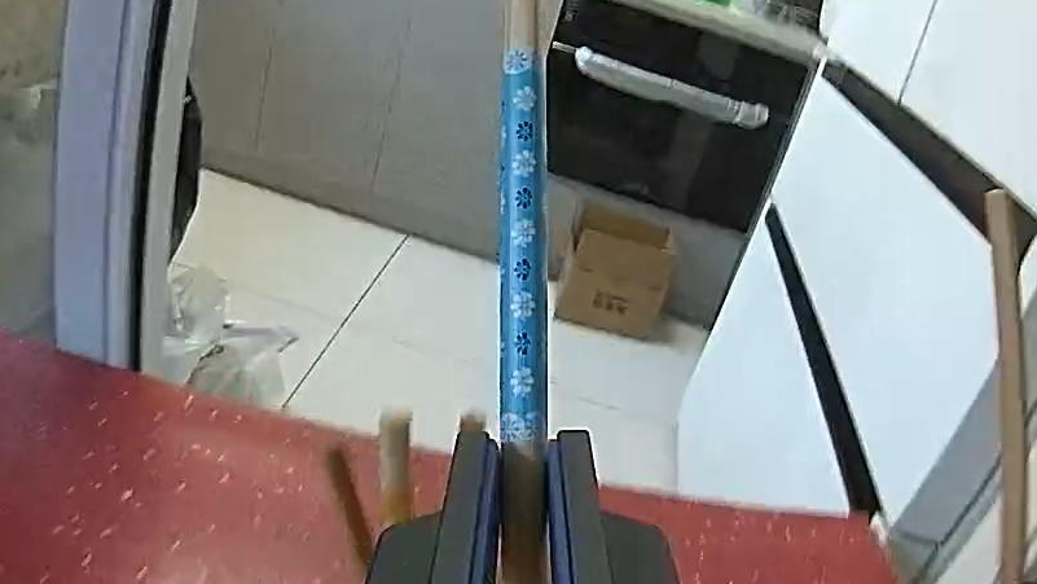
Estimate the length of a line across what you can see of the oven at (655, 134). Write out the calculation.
True size ≈ 44.3 cm
Edges: (636, 200), (689, 24)
Size in the image = √((689 - 636)² + (200 - 24)²) = 184 px
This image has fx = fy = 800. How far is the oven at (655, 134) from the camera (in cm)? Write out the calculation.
Depth = focal length × true size / size in the image = 800 × 44.3 / 184 = 192.6 cm
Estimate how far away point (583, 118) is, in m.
1.878
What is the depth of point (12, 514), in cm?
36.0
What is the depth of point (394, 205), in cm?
204.7
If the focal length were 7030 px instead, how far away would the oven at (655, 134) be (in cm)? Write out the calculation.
Depth = focal length × true size / size in the image = 7030 × 44.3 / 184 = 1692.5 cm
